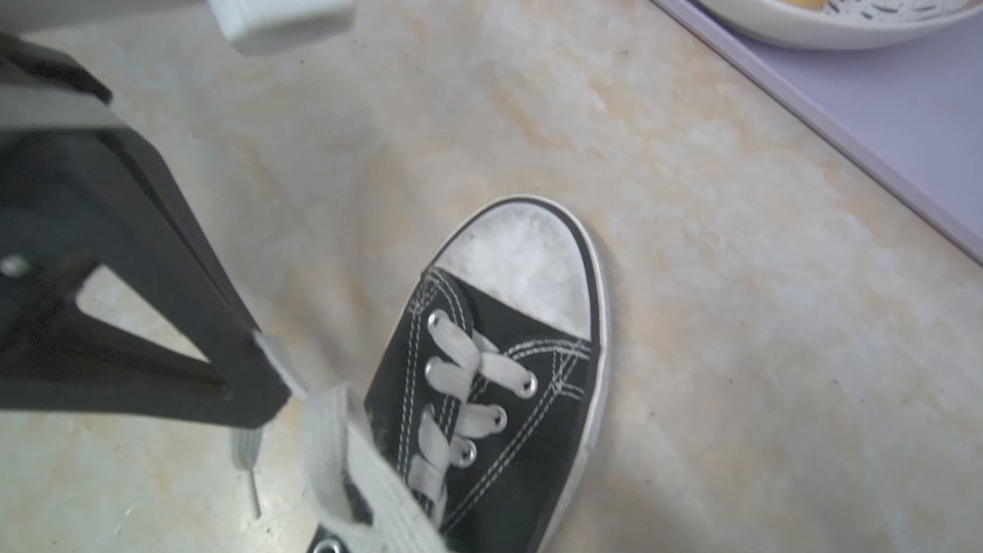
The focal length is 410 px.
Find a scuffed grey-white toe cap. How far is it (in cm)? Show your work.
Location: (515, 252)
Edge pixels: (470, 221), (594, 290)
Size in the image = √((594 − 470)² + (290 − 221)²) = 142 px
Real size ≈ 5.7 cm
Distance = focal length × real size ÷ size in the image = 410 × 5.7 ÷ 142 = 16.5 cm
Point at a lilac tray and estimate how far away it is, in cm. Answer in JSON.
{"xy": [960, 112], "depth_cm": 21.8}
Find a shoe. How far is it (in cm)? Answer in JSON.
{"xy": [446, 469], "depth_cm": 14.5}
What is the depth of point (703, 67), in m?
0.237
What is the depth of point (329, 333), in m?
0.191
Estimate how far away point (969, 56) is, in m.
0.230
